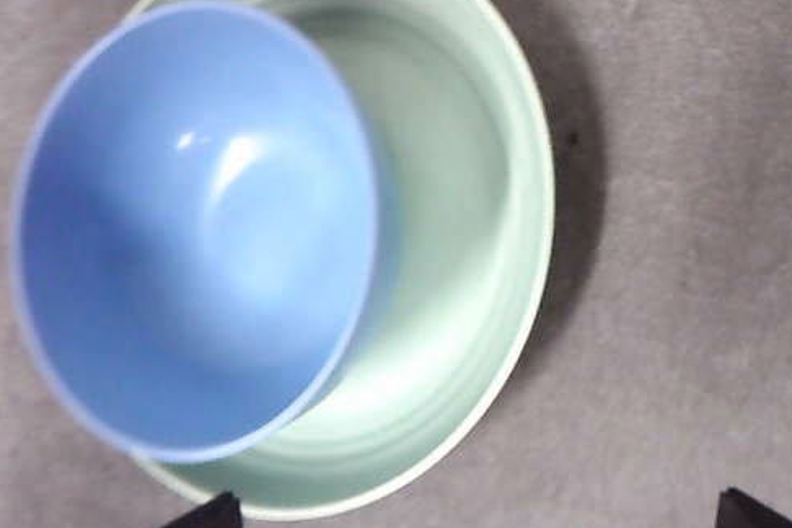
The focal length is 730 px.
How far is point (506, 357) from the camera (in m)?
0.22
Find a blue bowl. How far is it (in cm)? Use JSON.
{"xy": [198, 202], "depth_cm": 28.3}
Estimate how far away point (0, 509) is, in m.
0.33
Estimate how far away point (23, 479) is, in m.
0.32
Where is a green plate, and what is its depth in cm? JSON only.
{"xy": [429, 59], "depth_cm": 25.7}
